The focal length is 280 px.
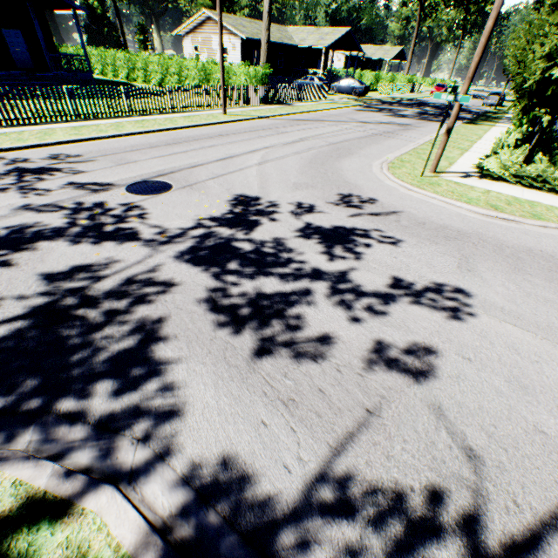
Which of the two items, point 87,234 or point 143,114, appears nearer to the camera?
point 87,234

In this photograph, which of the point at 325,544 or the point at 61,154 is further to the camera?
the point at 61,154

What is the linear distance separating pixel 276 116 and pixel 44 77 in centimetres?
1609

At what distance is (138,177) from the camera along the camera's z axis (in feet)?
25.2

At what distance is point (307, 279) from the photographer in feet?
15.1

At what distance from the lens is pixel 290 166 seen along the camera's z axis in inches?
372

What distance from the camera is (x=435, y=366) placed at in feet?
11.2

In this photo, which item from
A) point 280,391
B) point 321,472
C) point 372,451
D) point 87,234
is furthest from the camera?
point 87,234

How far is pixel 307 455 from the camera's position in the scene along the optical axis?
2557mm

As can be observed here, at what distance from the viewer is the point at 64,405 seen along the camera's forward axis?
2725 millimetres

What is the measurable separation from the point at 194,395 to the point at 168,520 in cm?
100

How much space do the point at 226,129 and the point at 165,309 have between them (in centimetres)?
1240

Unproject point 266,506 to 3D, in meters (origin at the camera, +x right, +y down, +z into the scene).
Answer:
(-0.10, 1.83, 2.25)

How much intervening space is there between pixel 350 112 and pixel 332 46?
23.2 meters

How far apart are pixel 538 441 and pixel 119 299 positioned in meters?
5.14

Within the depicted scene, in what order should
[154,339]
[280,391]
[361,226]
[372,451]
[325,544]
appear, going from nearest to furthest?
[325,544] → [372,451] → [280,391] → [154,339] → [361,226]

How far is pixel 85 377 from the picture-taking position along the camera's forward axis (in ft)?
9.73

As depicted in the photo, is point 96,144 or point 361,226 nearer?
point 361,226

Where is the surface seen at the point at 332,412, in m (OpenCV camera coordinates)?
(0.55, 1.38, 2.88)

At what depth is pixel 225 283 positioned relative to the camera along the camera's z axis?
435 centimetres

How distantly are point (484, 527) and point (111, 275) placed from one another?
16.9 ft

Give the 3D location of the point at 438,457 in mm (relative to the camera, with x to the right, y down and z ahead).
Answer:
(1493, 1664, 2604)

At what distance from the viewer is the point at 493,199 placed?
8016 mm
